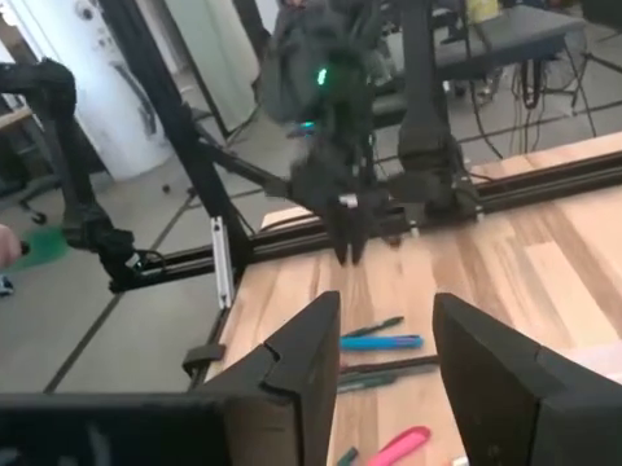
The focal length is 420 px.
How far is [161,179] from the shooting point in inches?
177.91

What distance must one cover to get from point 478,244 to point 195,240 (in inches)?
104.92

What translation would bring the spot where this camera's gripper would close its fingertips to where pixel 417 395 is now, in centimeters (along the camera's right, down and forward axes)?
(9.4, 15.5, 33.1)

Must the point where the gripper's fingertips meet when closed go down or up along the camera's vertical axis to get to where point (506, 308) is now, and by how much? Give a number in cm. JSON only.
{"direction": "down", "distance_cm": 7.4}

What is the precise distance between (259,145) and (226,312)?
395.1cm

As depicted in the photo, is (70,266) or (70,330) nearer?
(70,330)

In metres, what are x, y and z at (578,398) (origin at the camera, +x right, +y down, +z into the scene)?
(0.036, 0.022, 0.053)

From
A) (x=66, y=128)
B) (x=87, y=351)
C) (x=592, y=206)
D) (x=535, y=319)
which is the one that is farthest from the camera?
(x=87, y=351)

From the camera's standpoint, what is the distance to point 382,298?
0.586 metres

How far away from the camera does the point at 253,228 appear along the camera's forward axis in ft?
2.805

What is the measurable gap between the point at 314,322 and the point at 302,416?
1.00 inches

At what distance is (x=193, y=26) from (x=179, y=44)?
26.7 cm

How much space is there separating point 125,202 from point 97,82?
1.145 metres

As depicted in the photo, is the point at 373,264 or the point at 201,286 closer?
the point at 373,264

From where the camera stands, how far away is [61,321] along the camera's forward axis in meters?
2.755

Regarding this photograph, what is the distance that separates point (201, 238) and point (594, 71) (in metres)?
3.593

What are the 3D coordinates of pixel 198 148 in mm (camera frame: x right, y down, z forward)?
(-172, -132, 669)

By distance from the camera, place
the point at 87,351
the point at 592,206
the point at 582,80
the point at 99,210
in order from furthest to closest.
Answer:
the point at 582,80 > the point at 87,351 > the point at 99,210 > the point at 592,206

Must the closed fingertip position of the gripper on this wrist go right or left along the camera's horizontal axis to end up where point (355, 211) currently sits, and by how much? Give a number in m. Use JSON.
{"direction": "right", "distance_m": 0.027}

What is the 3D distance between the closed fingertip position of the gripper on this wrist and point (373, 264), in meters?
0.555

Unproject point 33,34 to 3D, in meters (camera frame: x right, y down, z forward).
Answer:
(-2.391, -1.720, 3.836)

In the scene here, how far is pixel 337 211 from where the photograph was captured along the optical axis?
443 millimetres

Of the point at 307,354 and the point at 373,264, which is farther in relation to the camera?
the point at 373,264

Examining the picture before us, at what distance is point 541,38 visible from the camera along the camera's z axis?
3.235 feet

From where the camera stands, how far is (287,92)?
36.0 centimetres

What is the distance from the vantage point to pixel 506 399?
0.215 feet

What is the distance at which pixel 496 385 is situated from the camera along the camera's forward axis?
6.8 centimetres
